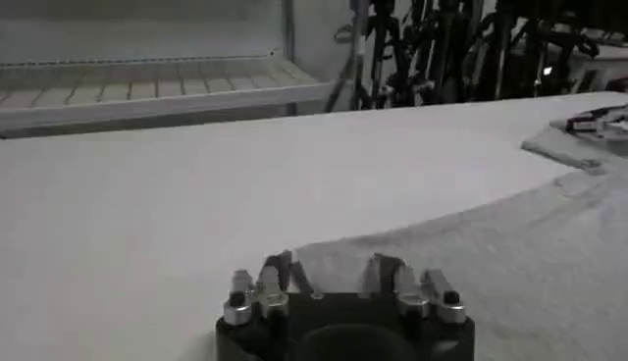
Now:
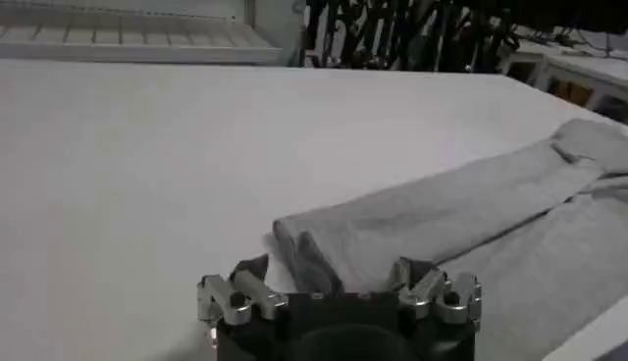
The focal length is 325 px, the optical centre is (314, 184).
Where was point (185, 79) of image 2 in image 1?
[235, 143]
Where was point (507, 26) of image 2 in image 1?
[579, 32]
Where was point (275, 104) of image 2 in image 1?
[358, 171]
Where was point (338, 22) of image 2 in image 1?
[389, 47]
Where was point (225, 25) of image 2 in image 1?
[264, 63]
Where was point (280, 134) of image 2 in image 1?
[384, 228]
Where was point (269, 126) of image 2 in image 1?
[364, 212]
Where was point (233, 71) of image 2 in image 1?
[290, 123]
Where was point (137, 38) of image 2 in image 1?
[174, 88]
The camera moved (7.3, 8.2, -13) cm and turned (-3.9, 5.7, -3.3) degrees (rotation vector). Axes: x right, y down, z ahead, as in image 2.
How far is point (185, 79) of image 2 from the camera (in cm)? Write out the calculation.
Same point in image 1: (235, 143)
Lens distortion: small
Without the rotation = (235, 143) rotated by (3.9, -5.7, 3.3) degrees = (202, 113)
Disparity in y = 113 - 79 = 34 px
Pixels from centre = 113 - 184 = -71 px
Depth = (focal length · move down - pixels from centre · move ahead) / disparity = (325 · 8.2 - (-71) · (-13)) / 34 = (2665 - 923) / 34 = 1742 / 34 = 51.2 cm
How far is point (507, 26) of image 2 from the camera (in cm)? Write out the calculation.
Same point in image 1: (579, 32)
Lens distortion: small
Without the rotation = (579, 32) rotated by (3.9, -5.7, 3.3) degrees = (545, 31)
Disparity in x = 545 - 507 = 38 px
Pixels from centre = 545 - 314 = 231 px
Depth = (focal length · move right - pixels from centre · move ahead) / disparity = (325 · 7.3 - 231 · (-13)) / 38 = (2372.5 - (-3003)) / 38 = 5375.5 / 38 = 141.5 cm
